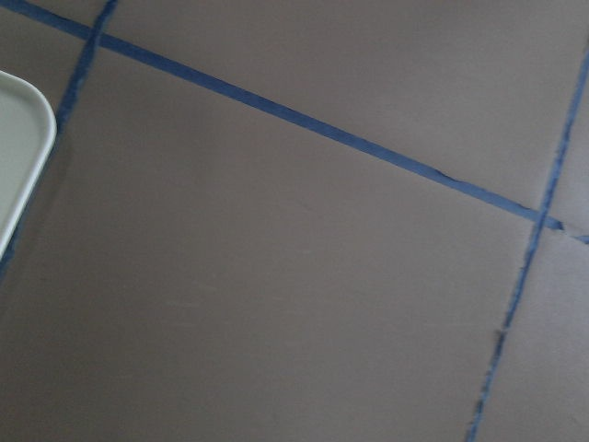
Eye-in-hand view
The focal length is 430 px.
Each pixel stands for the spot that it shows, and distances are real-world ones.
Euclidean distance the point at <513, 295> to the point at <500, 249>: 0.044 m
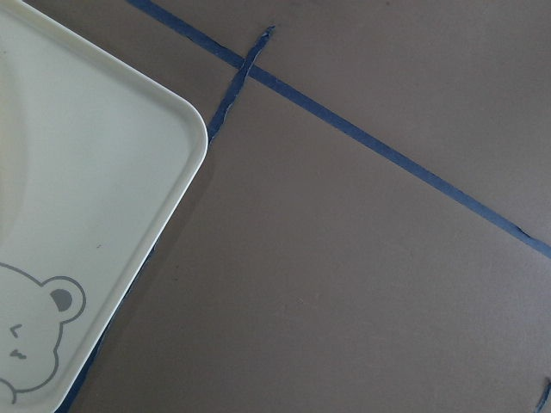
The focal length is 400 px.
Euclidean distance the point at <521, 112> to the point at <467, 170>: 0.078 m
